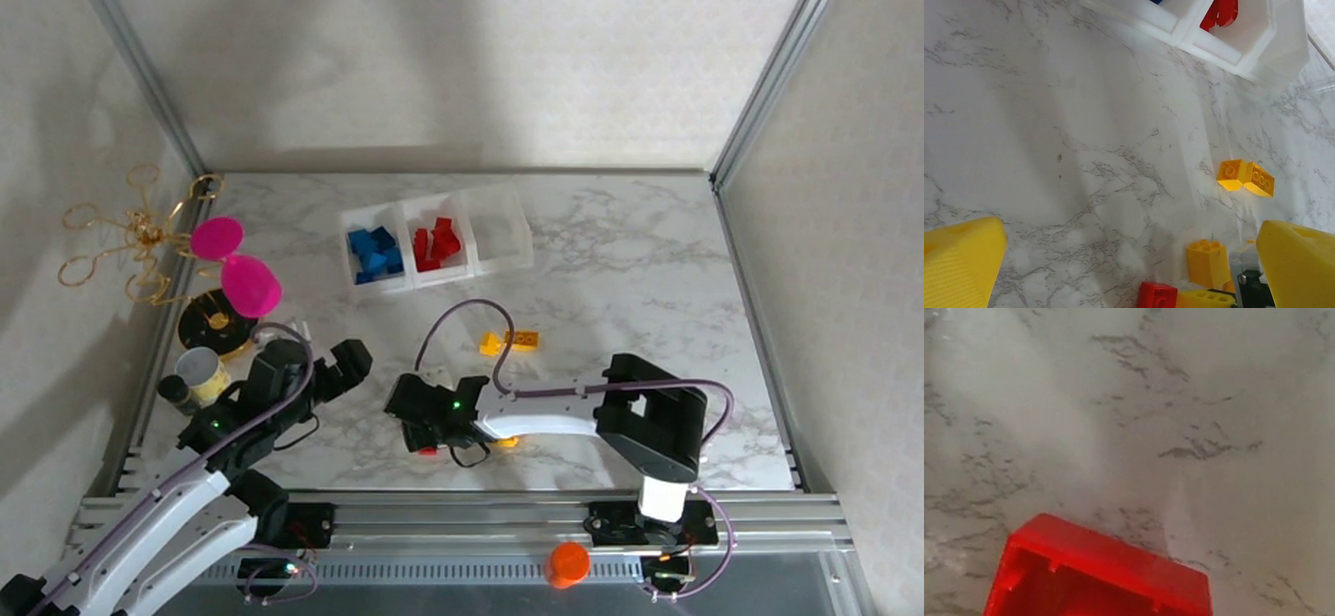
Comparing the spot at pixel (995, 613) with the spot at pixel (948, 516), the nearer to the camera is the spot at pixel (995, 613).
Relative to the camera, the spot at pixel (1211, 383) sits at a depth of 4 inches.
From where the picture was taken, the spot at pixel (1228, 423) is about 4 inches away.
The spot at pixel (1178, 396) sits 4 inches from the camera.
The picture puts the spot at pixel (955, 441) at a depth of 4 inches.
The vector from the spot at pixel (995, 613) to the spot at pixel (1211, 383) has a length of 2 inches.
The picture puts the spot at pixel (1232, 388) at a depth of 4 inches.
